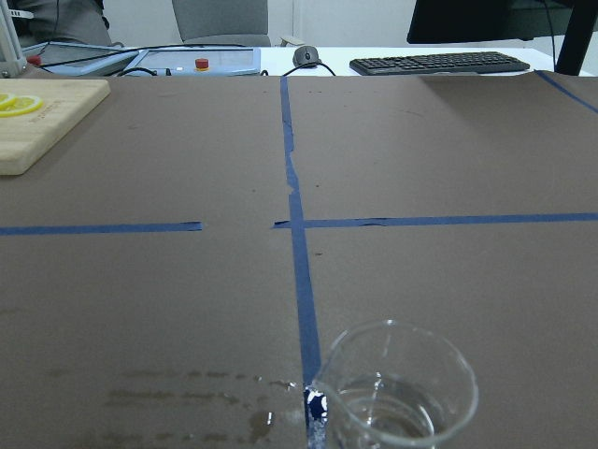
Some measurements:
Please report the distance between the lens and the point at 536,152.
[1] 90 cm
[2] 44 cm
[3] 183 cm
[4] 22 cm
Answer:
2
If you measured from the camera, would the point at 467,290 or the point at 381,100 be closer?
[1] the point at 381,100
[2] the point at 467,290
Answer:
2
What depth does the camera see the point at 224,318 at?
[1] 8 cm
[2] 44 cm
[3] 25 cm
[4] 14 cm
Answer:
3
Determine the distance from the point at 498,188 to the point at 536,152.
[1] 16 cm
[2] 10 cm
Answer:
2
